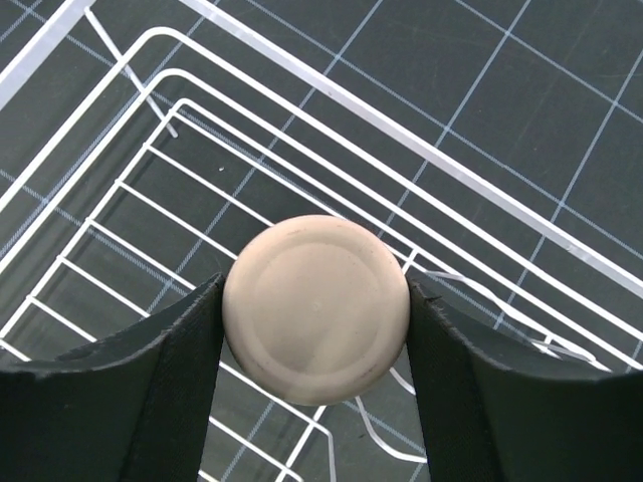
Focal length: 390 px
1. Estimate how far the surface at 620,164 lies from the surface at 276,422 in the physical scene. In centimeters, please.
About 33.7 cm, straight-line.
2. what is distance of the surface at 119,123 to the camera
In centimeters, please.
The camera is 24.3 cm from the surface at 119,123.
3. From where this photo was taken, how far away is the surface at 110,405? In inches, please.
2.6 in from the camera.
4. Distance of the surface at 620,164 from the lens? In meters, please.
Close to 0.321 m.
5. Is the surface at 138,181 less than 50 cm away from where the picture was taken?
Yes
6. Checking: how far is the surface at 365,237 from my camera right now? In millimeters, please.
That's 127 mm.
